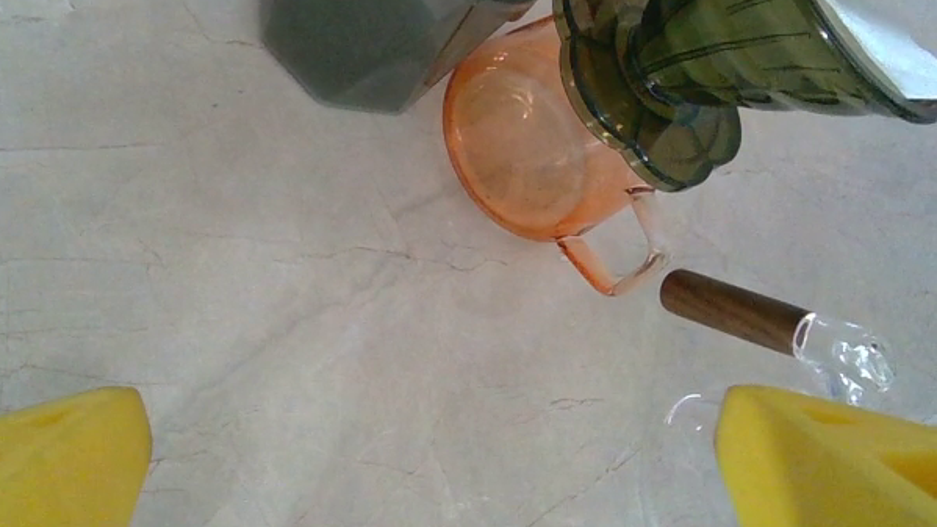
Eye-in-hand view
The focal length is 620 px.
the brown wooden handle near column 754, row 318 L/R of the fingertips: right
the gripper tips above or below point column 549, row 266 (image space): below
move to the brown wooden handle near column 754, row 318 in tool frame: 5.4 inches right; 3.5 inches down; 5.4 inches forward
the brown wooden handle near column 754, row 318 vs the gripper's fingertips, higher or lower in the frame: higher
